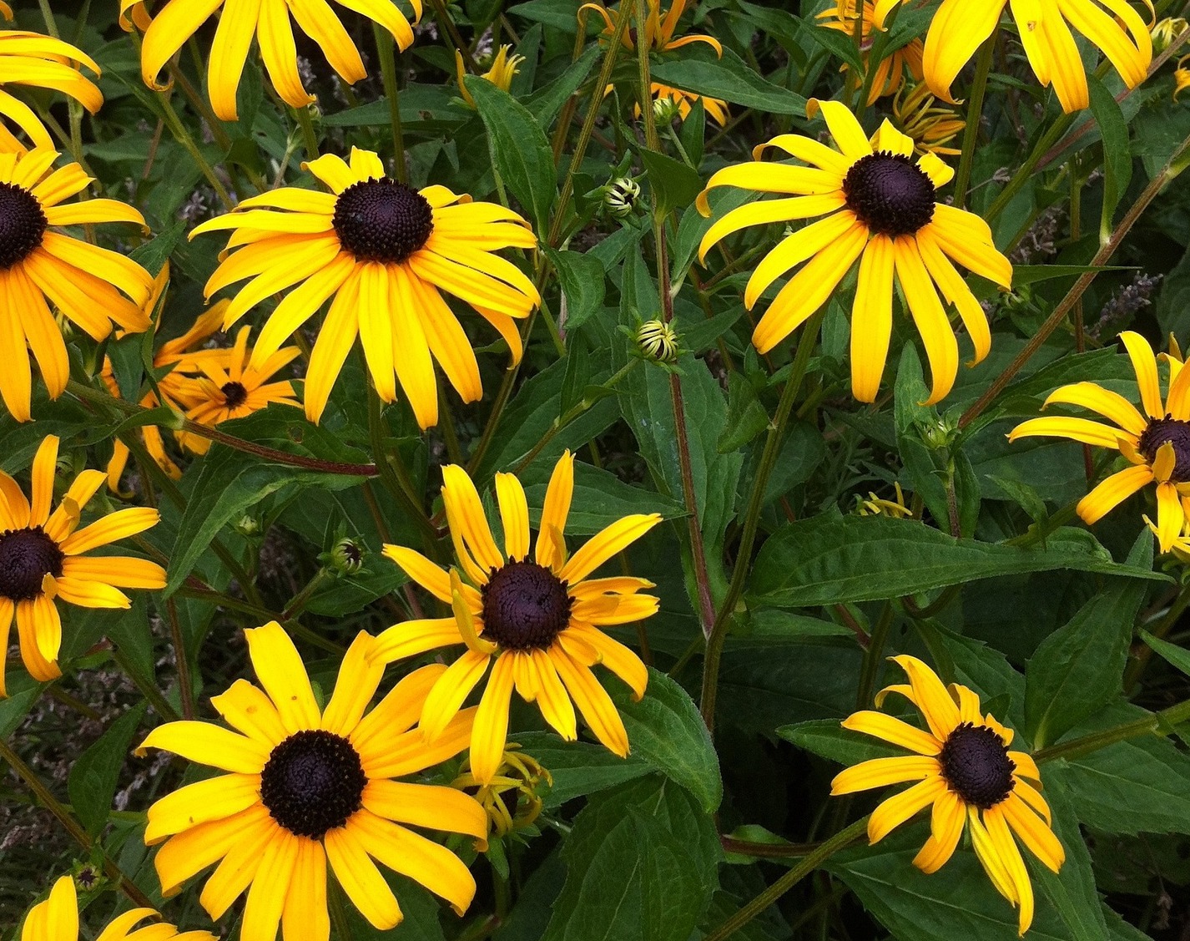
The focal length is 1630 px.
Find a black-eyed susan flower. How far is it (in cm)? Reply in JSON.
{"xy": [376, 276], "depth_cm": 30.9}
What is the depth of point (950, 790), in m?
0.310
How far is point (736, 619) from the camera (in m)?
0.336
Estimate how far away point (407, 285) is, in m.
0.310
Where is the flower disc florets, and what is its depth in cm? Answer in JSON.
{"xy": [313, 782], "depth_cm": 29.1}
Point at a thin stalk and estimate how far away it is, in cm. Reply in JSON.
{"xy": [756, 518], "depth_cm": 32.6}
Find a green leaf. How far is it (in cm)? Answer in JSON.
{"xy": [899, 561], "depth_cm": 31.7}
